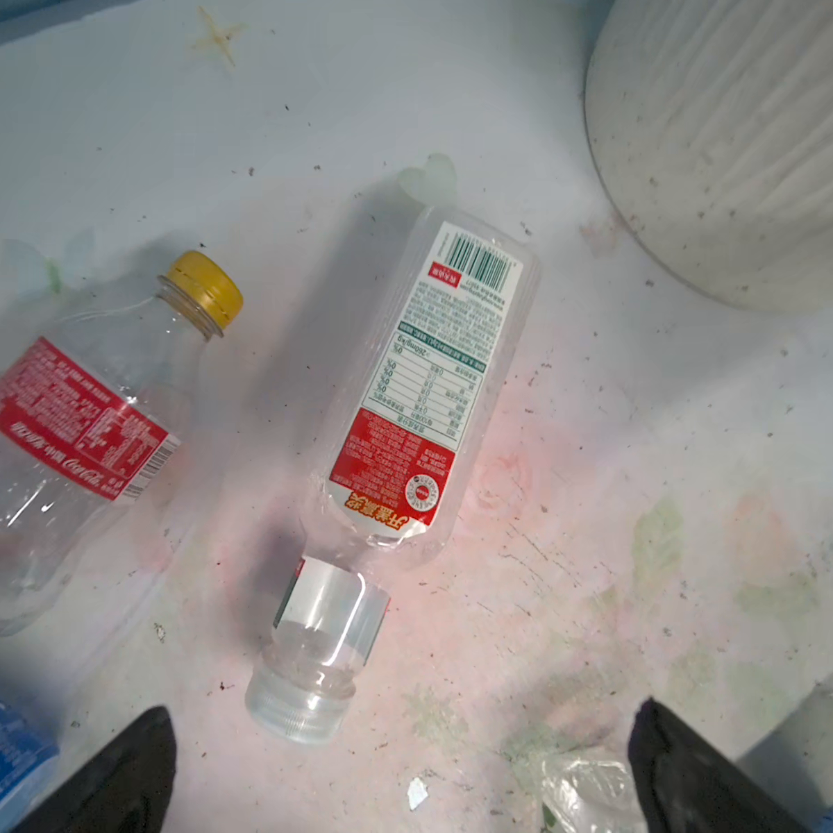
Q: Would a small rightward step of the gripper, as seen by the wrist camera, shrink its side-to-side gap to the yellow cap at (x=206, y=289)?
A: no
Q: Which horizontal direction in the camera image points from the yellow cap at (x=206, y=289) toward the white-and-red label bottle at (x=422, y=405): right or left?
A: right
